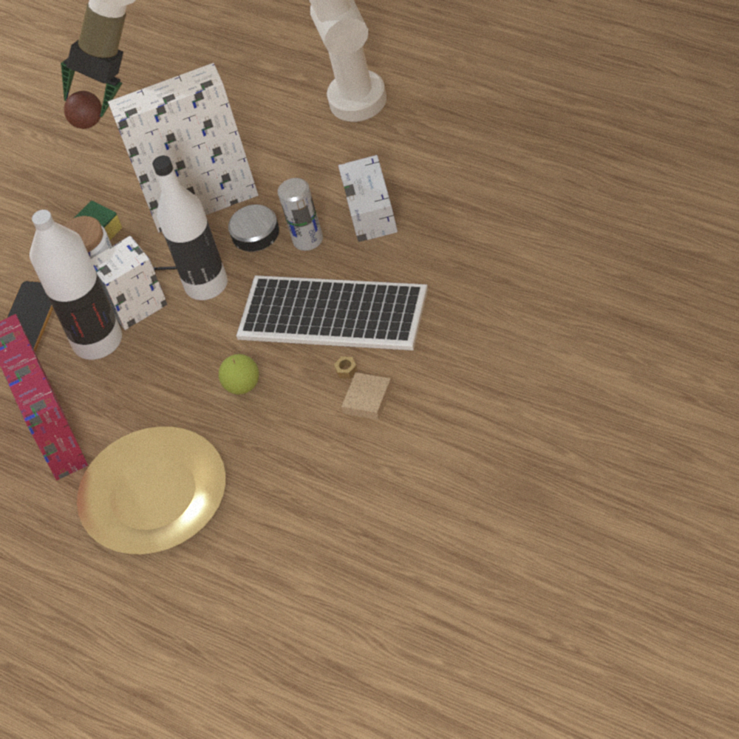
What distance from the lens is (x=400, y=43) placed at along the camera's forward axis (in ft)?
11.63

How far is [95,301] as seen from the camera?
10.211ft

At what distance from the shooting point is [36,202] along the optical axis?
11.327 ft

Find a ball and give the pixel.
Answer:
(83, 109)

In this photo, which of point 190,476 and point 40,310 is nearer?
point 190,476

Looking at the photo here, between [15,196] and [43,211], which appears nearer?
[43,211]

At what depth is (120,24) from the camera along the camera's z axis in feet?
10.41

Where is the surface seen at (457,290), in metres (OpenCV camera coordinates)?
(0.146, -0.130, 3.160)

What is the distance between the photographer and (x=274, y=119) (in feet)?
11.41

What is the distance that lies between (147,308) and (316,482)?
479 millimetres

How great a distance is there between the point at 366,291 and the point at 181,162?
39.5cm

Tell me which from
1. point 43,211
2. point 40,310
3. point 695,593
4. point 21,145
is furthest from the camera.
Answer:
point 21,145

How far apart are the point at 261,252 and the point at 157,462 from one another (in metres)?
0.45

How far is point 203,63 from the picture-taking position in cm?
360.4

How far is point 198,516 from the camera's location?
2.96 m

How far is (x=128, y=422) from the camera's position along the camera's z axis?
3.11 metres

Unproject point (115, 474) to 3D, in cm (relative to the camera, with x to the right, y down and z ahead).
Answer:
(-40.5, 16.8, 304.1)

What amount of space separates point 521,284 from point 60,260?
0.75 m

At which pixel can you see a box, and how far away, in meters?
[128,282], 3.163 meters
